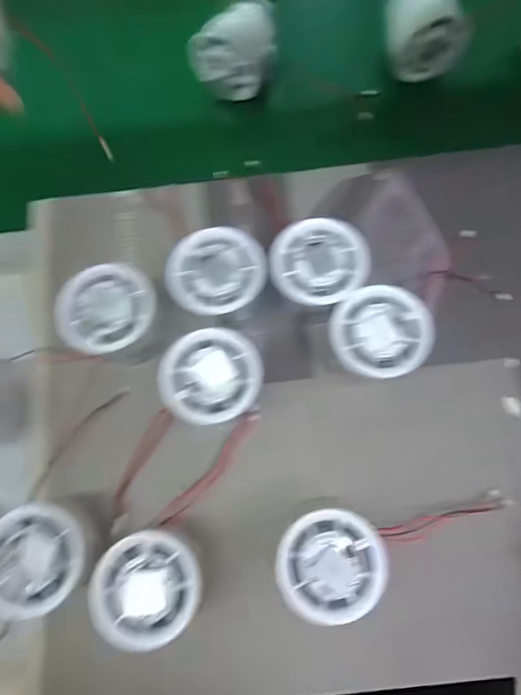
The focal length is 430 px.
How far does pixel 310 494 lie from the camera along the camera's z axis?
295 millimetres

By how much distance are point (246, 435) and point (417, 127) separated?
419 millimetres

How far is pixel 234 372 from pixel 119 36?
30.9 cm

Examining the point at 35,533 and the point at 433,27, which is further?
the point at 433,27

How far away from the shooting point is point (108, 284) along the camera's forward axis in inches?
10.77

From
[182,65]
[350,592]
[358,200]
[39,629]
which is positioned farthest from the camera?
[182,65]

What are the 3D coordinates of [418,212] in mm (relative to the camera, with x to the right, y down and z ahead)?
(122, -105, 335)

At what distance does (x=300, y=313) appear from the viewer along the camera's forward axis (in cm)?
31.1

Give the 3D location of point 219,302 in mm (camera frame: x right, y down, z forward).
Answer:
(-26, -29, 272)

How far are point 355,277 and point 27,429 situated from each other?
0.25m

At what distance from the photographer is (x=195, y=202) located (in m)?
0.34

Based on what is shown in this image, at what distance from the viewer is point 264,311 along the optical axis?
1.023 ft

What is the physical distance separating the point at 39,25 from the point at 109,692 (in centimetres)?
47.7

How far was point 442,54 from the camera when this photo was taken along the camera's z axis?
0.37 metres

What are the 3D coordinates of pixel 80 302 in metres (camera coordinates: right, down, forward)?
(-0.113, -0.028, 0.267)

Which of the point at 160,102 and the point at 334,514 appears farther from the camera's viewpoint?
the point at 160,102

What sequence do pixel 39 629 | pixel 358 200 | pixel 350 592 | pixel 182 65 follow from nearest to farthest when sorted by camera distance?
1. pixel 350 592
2. pixel 39 629
3. pixel 358 200
4. pixel 182 65

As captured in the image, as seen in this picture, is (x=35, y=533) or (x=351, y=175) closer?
(x=35, y=533)

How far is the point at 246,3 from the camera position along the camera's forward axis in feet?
1.16

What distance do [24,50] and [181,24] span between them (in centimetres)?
13.8

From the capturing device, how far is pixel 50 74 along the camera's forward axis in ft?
1.06

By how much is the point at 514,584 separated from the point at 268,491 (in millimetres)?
193

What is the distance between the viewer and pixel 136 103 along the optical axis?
37.6cm
